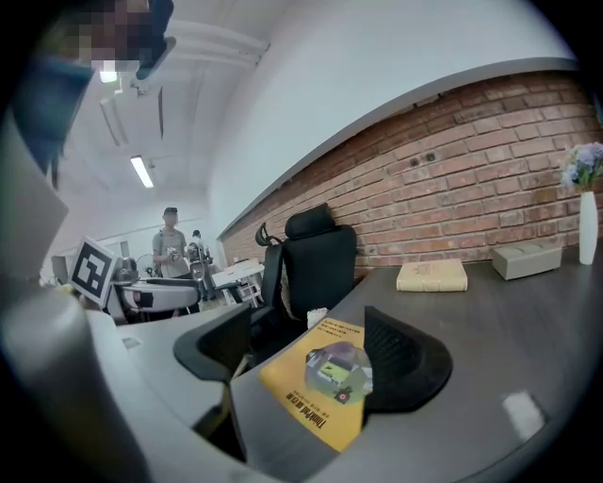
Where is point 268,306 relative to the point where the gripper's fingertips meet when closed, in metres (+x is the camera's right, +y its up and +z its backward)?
(-0.235, -0.405, -0.786)

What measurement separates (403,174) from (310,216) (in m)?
0.52

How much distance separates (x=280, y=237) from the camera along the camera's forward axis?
1.32m

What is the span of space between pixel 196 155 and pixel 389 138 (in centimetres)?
343.7

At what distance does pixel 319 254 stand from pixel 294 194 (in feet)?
1.67

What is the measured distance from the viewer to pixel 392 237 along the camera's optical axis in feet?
1.98

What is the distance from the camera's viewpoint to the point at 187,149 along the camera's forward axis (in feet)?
6.71

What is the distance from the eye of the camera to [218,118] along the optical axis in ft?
5.41

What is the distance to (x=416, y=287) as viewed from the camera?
368 mm

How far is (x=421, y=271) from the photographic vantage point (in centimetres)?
40.5

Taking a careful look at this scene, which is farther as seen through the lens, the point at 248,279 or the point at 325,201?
the point at 248,279

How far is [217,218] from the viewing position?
9.122 feet

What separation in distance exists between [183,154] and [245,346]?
3.61m

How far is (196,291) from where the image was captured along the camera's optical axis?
6.38 inches

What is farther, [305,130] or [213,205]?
[213,205]

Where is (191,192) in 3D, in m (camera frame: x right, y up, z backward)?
(-3.237, 1.308, -3.388)

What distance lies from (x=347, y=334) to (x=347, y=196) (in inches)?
25.40

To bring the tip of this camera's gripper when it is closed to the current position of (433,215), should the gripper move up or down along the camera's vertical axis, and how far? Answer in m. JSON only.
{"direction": "up", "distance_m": 0.144}

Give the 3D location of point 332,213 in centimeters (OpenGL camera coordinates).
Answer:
(16.9, 14.7, -83.4)

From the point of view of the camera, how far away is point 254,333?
2.393 feet

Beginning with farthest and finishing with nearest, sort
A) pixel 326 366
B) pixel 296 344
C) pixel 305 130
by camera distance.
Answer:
1. pixel 305 130
2. pixel 296 344
3. pixel 326 366

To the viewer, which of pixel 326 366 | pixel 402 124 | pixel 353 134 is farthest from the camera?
pixel 353 134

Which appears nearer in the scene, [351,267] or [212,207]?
[351,267]

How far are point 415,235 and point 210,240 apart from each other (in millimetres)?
4398

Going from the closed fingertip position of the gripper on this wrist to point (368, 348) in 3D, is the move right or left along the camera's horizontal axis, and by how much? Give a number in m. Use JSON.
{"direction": "right", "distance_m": 0.049}

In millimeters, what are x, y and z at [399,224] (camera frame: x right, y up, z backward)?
(427, 64, -569)

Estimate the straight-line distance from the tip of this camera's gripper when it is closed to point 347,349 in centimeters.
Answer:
27.1
